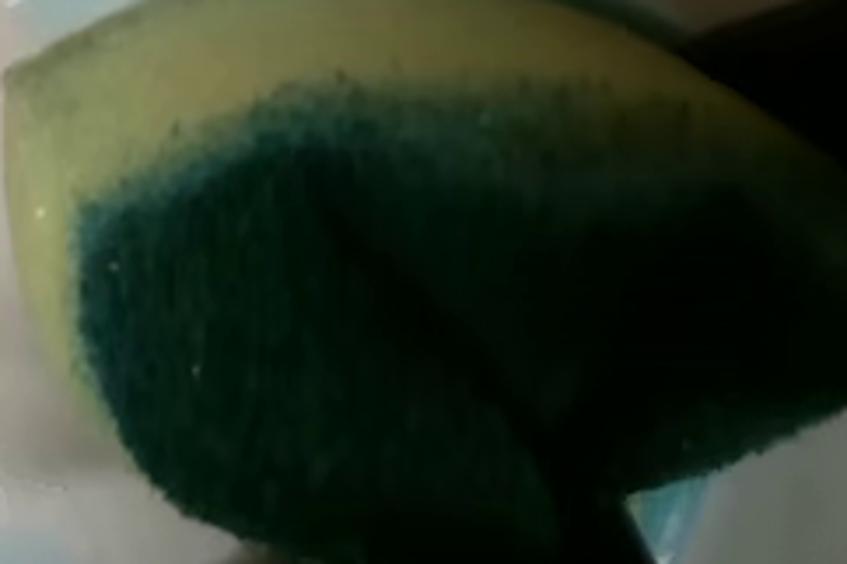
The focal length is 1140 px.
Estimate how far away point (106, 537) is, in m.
0.096
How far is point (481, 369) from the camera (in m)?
0.077
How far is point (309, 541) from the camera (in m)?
0.075
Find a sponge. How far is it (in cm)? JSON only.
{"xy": [456, 278], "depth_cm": 7.6}
